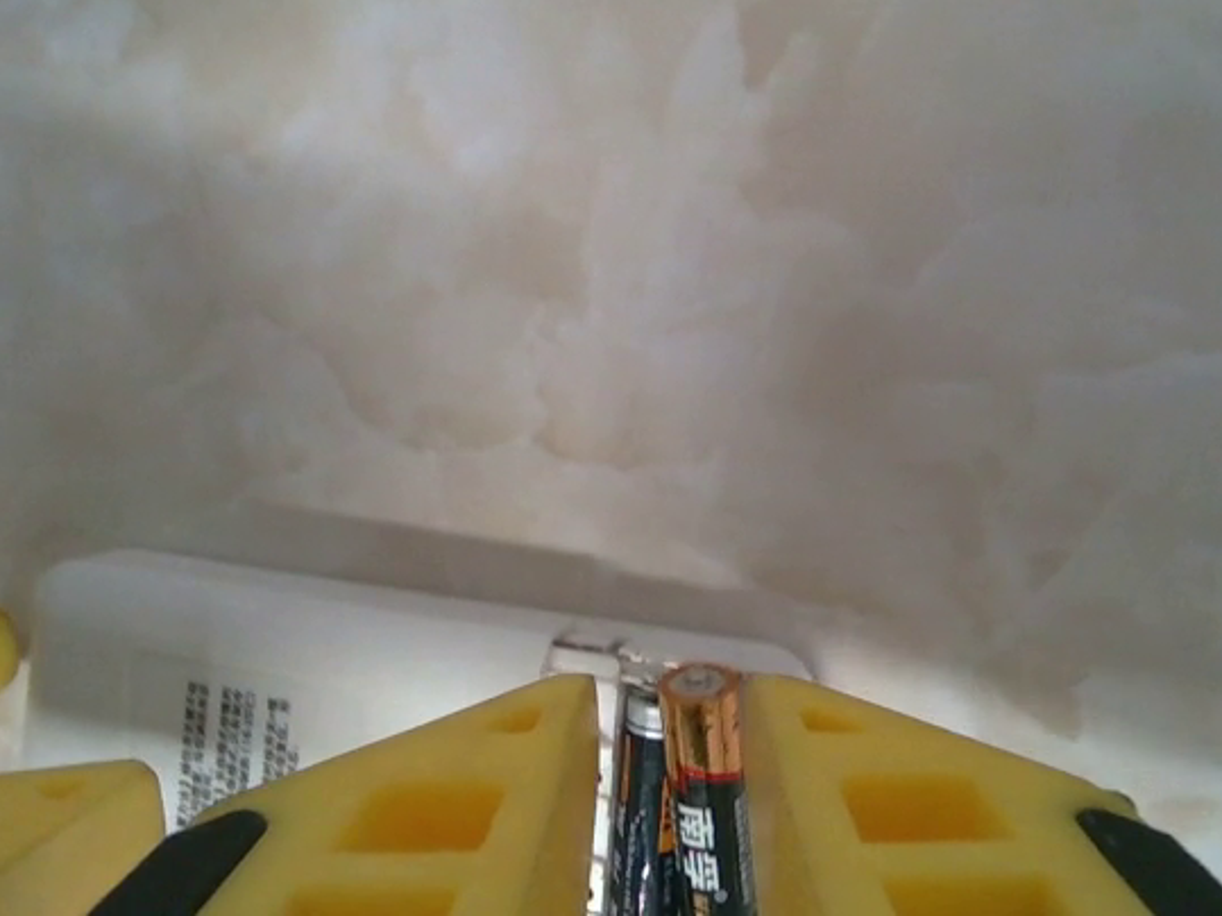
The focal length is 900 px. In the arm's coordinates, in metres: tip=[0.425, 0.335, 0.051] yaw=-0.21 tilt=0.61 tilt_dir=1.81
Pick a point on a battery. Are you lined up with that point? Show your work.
Battery: at (701, 781)
Going straight down, the gripper lands at: (721, 673)
Error right in the picture ≈ -0.002 m
Error up in the picture ≈ -0.013 m
Picture right, in the arm's axes = (cos(yaw), sin(yaw)) = (cos(-0.21), sin(-0.21)) = (0.978, -0.208)
Picture up, in the arm's axes = (-sin(yaw), cos(yaw)) = (0.208, 0.978)
Move = error right × picture right + error up × picture up = -0.002 × (0.978, -0.208) + (-0.013) × (0.208, 0.978) = (-0.005, -0.012) m
New position = tip + move = (0.425, 0.335) + (-0.005, -0.012) = (0.420, 0.323) m
Length of the move = √((-0.005)² + (-0.012)²) = 0.013 m
Lined up (within 0.02 m)? 0.013 < 0.02, so yes
